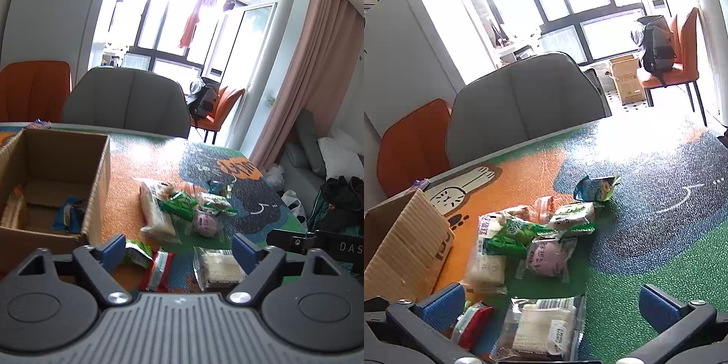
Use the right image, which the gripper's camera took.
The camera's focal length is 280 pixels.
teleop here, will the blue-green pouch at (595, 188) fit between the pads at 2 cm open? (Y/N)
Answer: N
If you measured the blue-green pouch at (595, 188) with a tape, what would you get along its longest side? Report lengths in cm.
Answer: 5.2
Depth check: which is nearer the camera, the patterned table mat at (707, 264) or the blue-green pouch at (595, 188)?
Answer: patterned table mat
